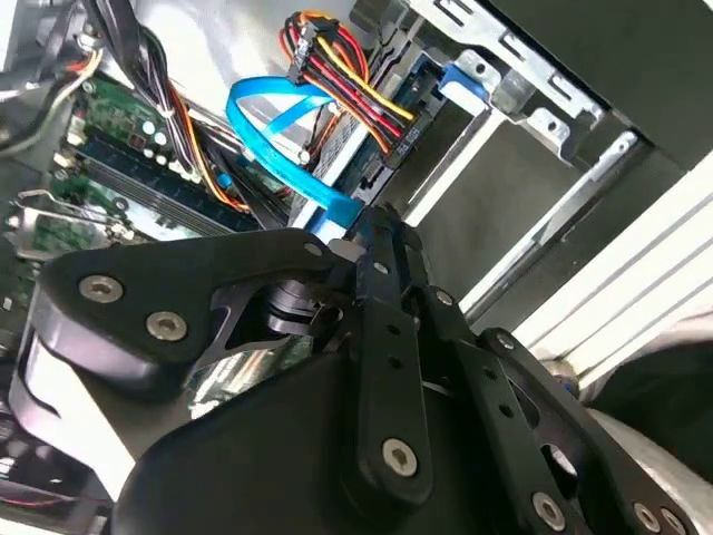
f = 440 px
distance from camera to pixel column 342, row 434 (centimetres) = 7.0
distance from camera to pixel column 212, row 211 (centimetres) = 32.1
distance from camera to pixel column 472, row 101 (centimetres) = 16.0
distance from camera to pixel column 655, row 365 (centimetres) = 43.9
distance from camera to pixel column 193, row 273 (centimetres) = 8.4
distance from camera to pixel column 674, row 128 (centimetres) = 14.9
